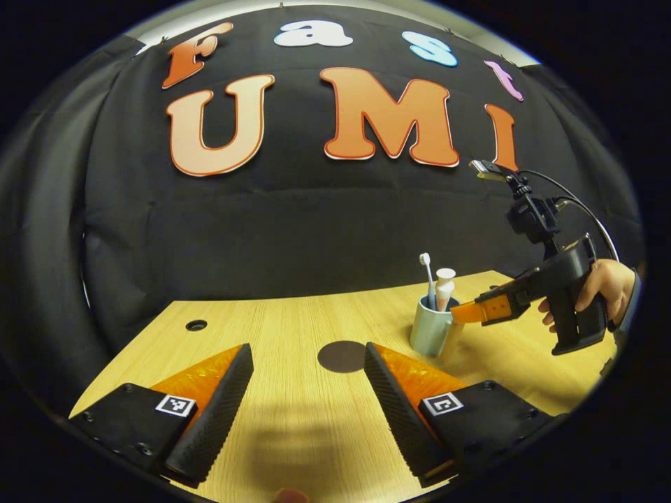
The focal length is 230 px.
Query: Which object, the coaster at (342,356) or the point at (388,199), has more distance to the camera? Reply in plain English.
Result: The point at (388,199).
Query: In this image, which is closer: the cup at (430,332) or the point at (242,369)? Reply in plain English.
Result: Closer: the point at (242,369)
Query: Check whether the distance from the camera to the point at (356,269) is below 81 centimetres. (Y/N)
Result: Y
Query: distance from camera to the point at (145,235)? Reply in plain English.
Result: The camera is 47.2 centimetres from the point at (145,235).
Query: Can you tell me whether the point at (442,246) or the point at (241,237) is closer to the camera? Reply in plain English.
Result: The closer one is the point at (241,237).
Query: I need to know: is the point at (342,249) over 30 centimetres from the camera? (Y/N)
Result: Y
